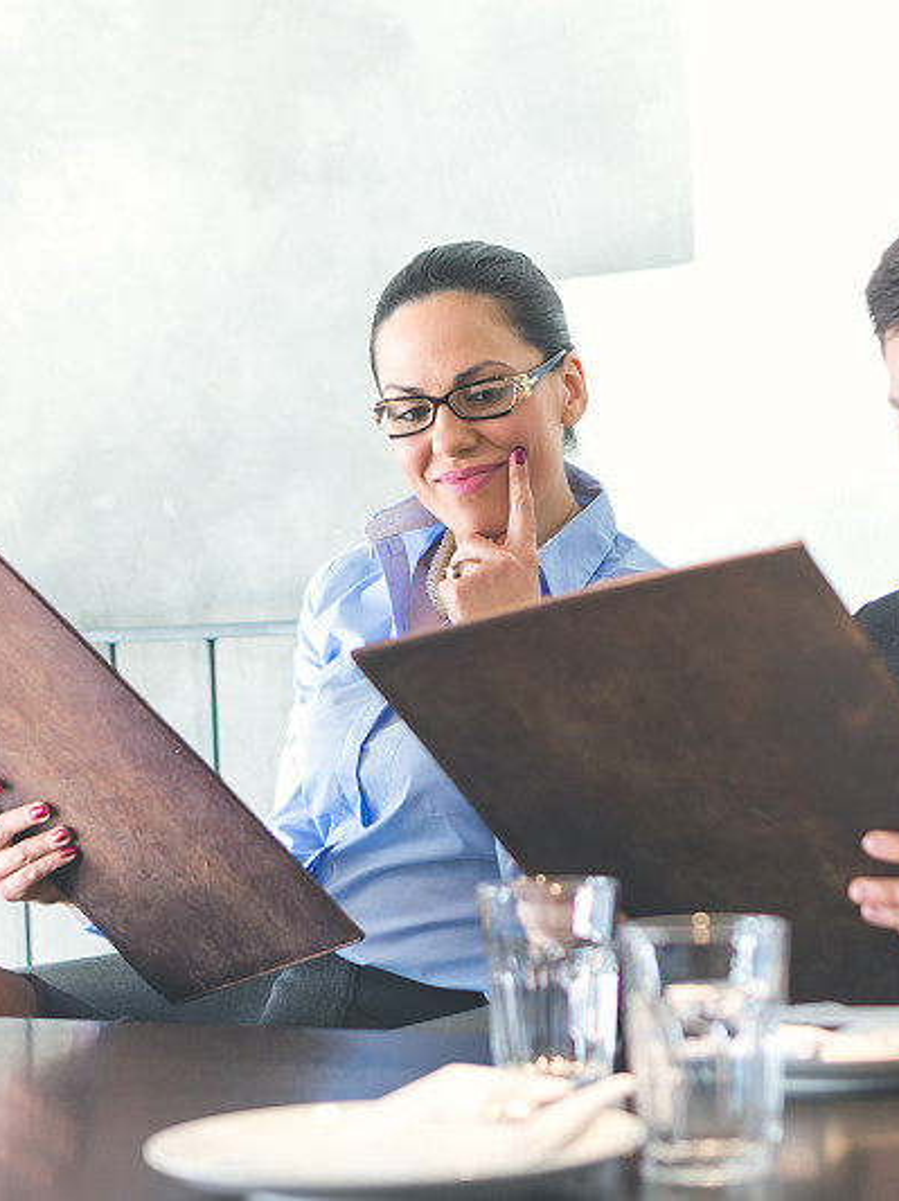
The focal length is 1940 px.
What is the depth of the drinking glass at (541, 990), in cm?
98.4
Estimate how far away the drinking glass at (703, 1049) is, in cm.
87.1
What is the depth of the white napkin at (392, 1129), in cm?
87.1
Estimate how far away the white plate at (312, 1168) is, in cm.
85.3
